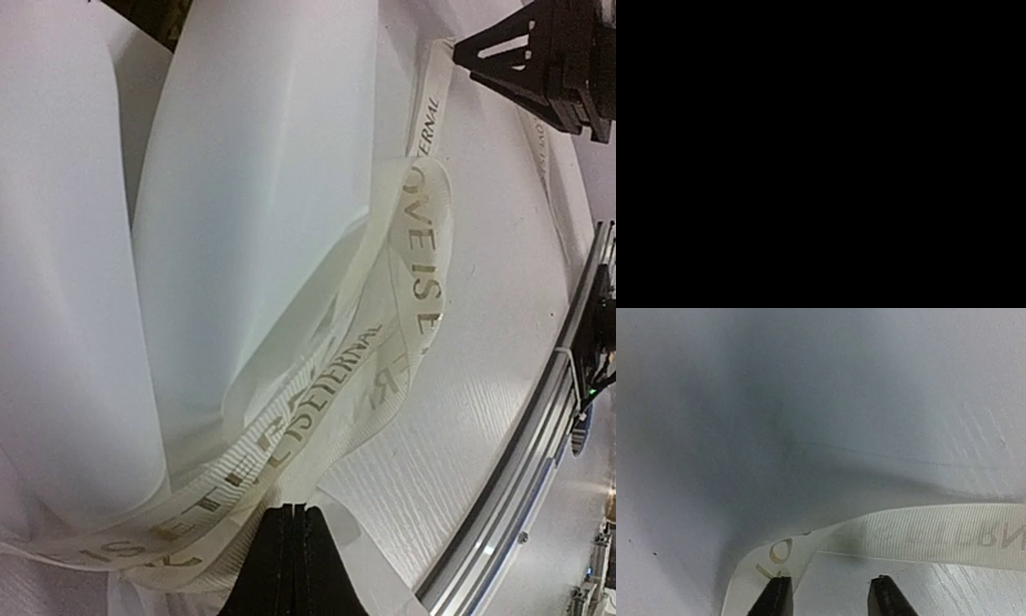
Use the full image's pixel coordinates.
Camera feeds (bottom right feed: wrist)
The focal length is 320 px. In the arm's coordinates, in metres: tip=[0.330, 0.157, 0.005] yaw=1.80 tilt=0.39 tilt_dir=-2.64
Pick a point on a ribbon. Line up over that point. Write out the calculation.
Ribbon: pixel (957, 543)
Going straight down, the gripper lands at: (839, 573)
Offset right in the picture ~ 0.041 m
Offset up in the picture ~ 0.011 m
Picture right, in the arm's axes = (cos(yaw), sin(yaw)) = (cos(1.80), sin(1.80)) = (-0.227, 0.974)
Picture up, in the arm's axes = (-sin(yaw), cos(yaw)) = (-0.974, -0.227)
Move = offset right * picture right + offset up * picture up = 0.041 * (-0.227, 0.974) + 0.011 * (-0.974, -0.227) = (-0.020, 0.037) m
New position = tip + move = (0.330, 0.157) + (-0.020, 0.037) = (0.310, 0.194) m
Distance to move = sqrt((-0.020)**2 + 0.037**2) = 0.042 m
Lined up before moving (within 0.02 m)? 0.042 >= 0.02, so no
